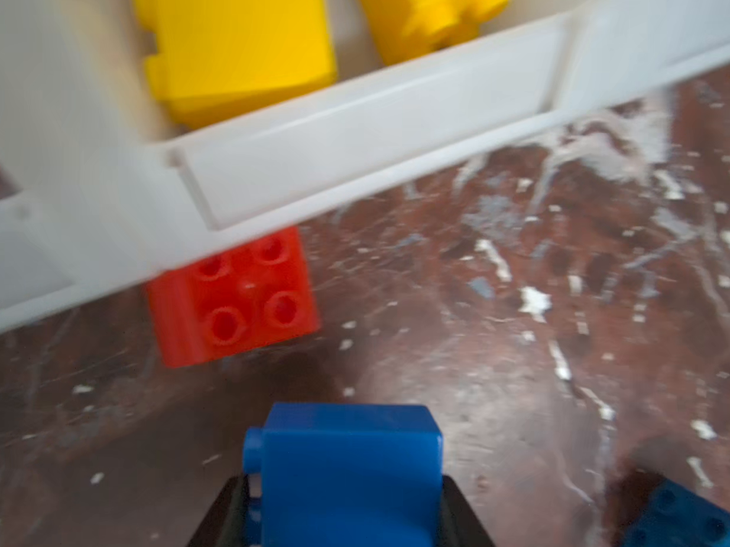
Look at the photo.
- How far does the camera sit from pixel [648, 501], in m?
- approx. 0.153 m
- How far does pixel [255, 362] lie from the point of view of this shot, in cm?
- approx. 12.6 cm
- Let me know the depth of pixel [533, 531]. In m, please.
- approx. 0.145 m
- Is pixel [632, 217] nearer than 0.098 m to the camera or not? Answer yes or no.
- no
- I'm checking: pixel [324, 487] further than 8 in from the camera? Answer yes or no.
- no
